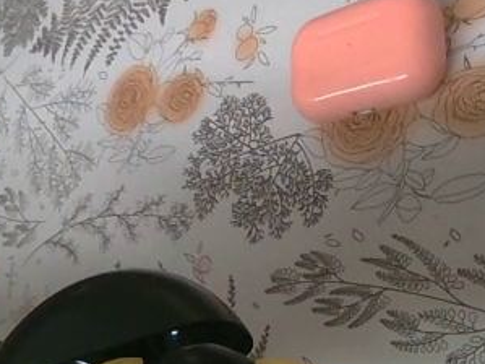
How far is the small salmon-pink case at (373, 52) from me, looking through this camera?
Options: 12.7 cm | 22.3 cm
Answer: 22.3 cm
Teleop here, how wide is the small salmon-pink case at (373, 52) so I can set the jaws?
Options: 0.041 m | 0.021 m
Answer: 0.041 m
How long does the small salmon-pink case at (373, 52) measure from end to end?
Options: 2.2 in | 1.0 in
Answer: 2.2 in
